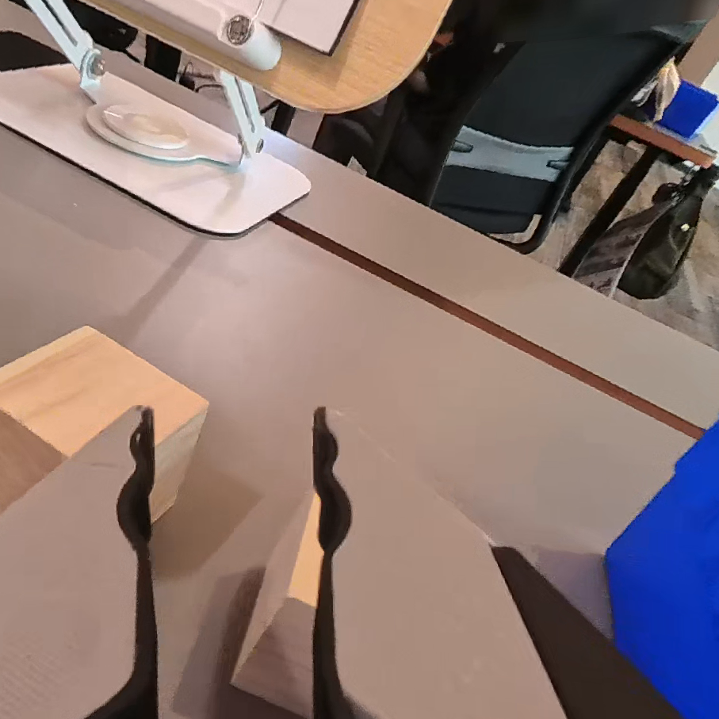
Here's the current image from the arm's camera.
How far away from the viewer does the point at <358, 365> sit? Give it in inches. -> I'd estimate 14 inches.
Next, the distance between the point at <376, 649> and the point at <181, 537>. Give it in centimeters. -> Approximately 15 centimeters.
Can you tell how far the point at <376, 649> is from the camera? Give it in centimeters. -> 7 centimeters or so.
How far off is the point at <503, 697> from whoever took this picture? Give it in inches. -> It's 3 inches away.
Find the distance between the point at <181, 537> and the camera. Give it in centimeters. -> It's roughly 21 centimeters from the lens.
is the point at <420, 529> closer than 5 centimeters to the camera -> no
